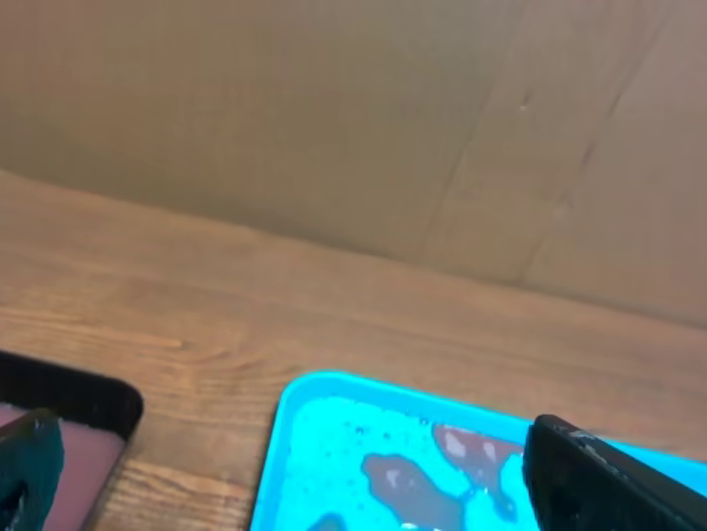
(1) Ignoring left-right and up-down, how far ahead of the fingers along the gripper's pointing direction is the turquoise tray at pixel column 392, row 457? Use mm. Reply in plain English.
Solution: The turquoise tray is 171 mm ahead.
(2) Do we move right or left to line up with the turquoise tray? Reply in plain English.
Solution: Right for the turquoise tray.
(3) As the gripper's camera sees it, which way, up or down, to aim at the turquoise tray? Reply in plain English.
Solution: Move the hand down.
